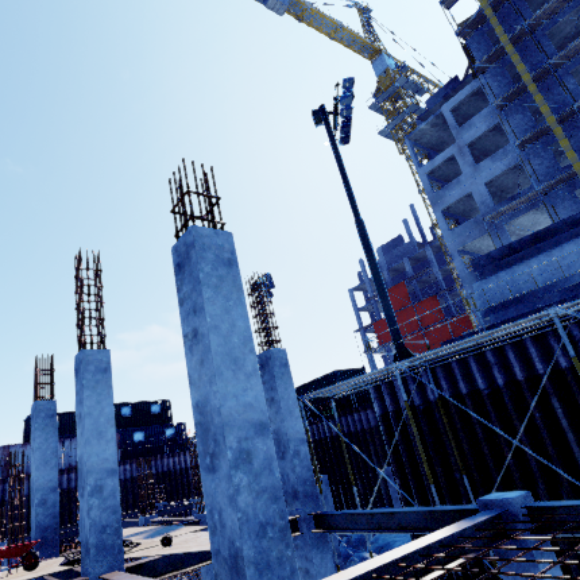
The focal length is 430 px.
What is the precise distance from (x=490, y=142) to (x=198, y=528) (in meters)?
40.2

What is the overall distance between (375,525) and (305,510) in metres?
1.93

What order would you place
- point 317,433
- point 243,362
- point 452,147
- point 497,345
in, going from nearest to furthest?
point 243,362 < point 497,345 < point 317,433 < point 452,147

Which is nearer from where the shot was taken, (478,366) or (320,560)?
(320,560)

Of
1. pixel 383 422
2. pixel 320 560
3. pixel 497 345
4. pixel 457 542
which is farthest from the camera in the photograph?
pixel 383 422

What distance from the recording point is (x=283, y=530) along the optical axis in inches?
171

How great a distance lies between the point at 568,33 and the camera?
119 ft

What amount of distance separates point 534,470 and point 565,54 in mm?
32854

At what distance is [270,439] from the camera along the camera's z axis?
4.69 metres

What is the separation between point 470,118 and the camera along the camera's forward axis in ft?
141

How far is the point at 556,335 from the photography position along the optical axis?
11.0 metres

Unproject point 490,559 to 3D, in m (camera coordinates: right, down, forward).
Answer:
(2.20, 3.02, 5.13)

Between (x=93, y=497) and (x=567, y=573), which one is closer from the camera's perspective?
(x=93, y=497)

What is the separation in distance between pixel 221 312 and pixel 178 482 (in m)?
32.7

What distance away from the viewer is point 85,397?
8.22m

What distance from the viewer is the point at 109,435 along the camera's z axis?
8.23 metres

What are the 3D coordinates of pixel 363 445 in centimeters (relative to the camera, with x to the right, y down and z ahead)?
(393, 872, 2469)

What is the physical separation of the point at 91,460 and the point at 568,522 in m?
7.65

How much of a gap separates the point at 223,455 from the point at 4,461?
32264 millimetres

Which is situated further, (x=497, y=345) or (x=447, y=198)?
(x=447, y=198)

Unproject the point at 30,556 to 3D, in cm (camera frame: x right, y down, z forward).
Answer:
(-542, 556, 835)

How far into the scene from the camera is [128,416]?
37299mm

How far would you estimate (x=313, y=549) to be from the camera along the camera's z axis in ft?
33.4
